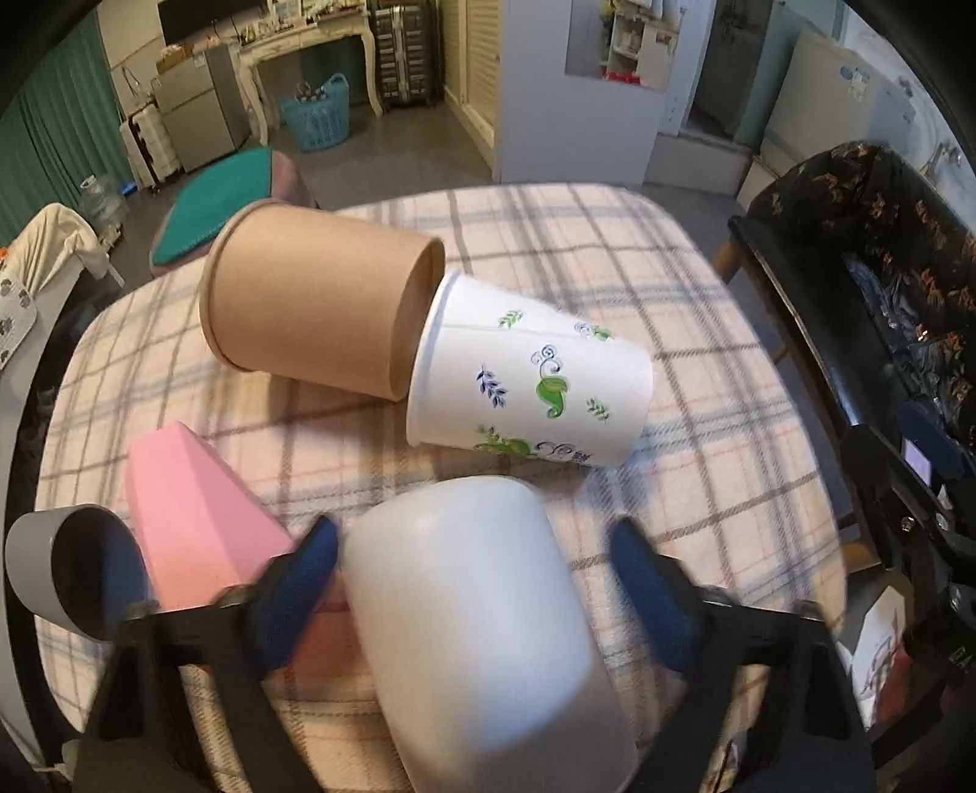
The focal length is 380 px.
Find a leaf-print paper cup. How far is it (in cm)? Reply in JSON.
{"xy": [531, 385], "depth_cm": 12.0}
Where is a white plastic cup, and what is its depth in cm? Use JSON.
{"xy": [481, 617], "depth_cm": 8.2}
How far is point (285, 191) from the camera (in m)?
0.39
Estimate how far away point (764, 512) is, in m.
0.15
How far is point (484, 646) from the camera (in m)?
0.08
